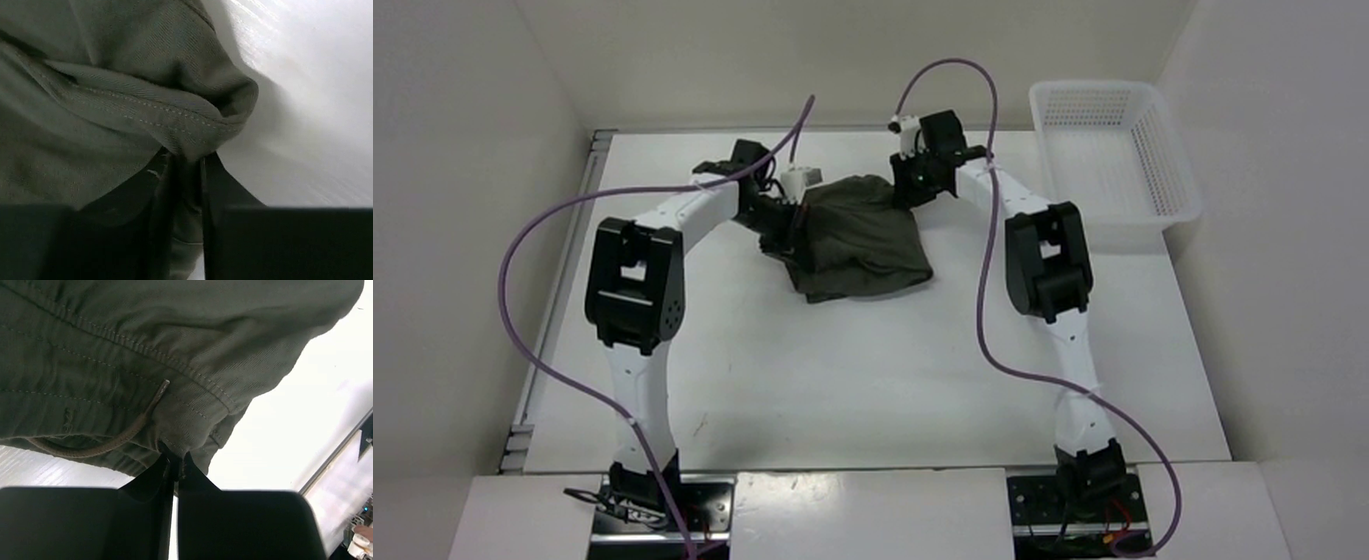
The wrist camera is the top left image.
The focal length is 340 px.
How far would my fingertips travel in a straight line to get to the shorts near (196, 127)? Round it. About 1 inch
